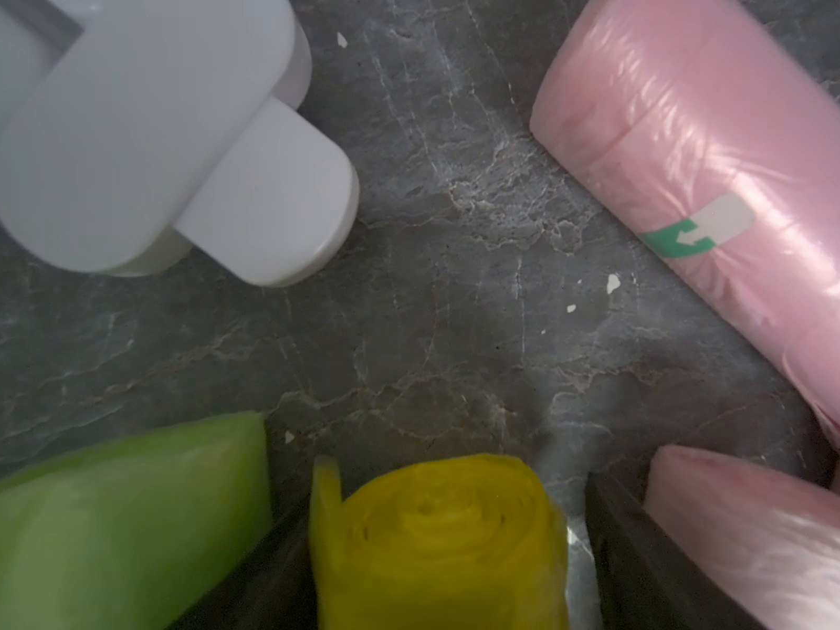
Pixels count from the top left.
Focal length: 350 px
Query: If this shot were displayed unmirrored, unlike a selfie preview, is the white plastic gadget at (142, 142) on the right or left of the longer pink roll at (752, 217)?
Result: Left.
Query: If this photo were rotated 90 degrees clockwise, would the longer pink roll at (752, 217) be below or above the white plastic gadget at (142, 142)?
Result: Below.
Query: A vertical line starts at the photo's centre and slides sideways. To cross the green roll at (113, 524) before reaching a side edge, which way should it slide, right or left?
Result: Left.
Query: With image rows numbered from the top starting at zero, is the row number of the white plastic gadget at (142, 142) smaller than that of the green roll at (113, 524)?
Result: Yes.
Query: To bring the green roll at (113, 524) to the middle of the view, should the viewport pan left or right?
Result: Left.
